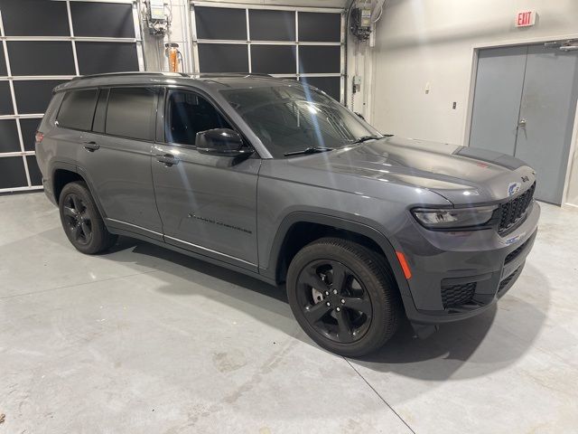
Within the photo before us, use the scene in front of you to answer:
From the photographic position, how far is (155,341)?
10.1 ft

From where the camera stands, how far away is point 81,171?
4.28 metres

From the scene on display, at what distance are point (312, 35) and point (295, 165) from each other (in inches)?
281

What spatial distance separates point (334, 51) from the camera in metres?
9.43

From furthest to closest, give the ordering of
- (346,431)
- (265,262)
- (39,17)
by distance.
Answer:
(39,17)
(265,262)
(346,431)

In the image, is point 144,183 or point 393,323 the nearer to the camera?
point 393,323

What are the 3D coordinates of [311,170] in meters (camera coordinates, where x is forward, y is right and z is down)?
(2.80, 0.14, -0.29)

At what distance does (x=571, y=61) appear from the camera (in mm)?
6121

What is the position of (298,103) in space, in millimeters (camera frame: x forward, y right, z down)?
(3645, 78, -927)

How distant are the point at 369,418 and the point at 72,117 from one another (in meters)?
3.95

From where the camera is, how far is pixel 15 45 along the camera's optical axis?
7.36 m

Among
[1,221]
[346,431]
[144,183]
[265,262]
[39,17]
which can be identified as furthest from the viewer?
[39,17]

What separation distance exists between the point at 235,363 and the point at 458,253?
4.97 feet

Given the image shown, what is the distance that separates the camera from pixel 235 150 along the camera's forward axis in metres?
3.04

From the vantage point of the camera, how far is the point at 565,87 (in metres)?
6.26

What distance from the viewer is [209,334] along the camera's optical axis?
3.16 metres

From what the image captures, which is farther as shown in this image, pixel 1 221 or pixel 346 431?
pixel 1 221

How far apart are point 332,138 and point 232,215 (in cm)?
97

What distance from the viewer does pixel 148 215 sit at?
3.85m

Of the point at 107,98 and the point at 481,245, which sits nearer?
the point at 481,245

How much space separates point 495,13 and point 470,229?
611 centimetres

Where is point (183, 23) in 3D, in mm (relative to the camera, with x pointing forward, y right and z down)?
(8117, -1917, -3513)

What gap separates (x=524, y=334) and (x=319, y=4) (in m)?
7.94
